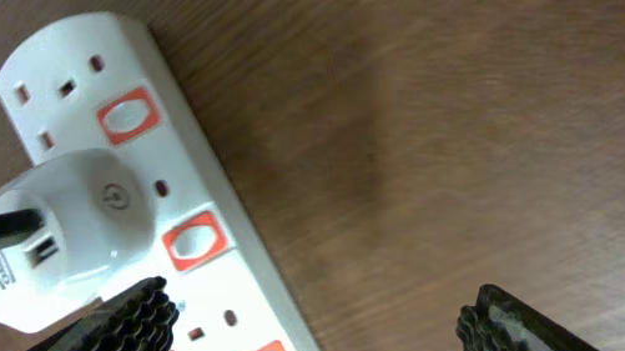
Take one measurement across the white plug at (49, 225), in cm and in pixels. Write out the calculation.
True size ≈ 4.9 cm
Opposite edges: (21, 175), (92, 300)
Size in the image = √((92 - 21)² + (300 - 175)²) = 144 px
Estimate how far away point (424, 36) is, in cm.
14.5
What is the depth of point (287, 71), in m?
0.162
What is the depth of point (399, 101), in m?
0.150
